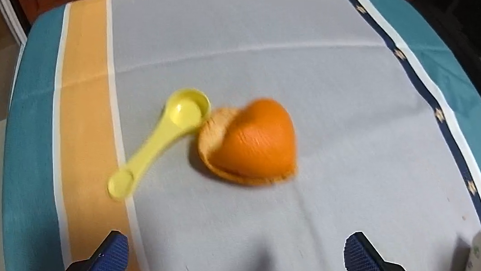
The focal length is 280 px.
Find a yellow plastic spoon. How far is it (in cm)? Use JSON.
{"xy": [186, 110], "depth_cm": 19.1}
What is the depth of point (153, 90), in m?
0.21
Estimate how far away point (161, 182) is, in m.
0.18
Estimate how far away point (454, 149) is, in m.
0.23
